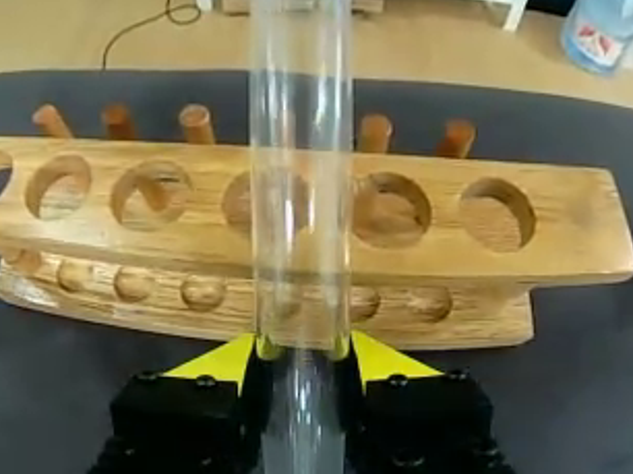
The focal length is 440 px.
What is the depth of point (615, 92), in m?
1.313
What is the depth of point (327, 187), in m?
0.093
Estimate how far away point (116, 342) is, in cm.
16.3
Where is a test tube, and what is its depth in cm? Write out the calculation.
Location: (300, 110)
Endpoints: (255, 284), (348, 284)
Span in pixels = 348 − 255 = 93 px
Physical span ≈ 2.0 cm
Depth = focal length × physical span / span in pixels = 440 × 2.0 / 93 = 9.5 cm
